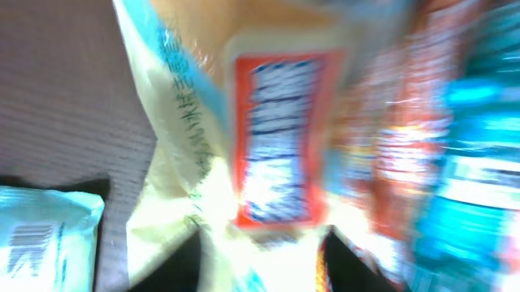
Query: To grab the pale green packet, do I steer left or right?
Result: left
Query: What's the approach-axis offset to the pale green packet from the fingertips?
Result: 20 millimeters
